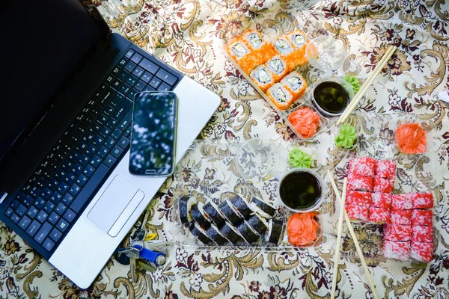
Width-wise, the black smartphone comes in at 74 millimetres.
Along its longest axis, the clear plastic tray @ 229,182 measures 266 millimetres.
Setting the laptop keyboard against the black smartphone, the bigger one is the laptop keyboard.
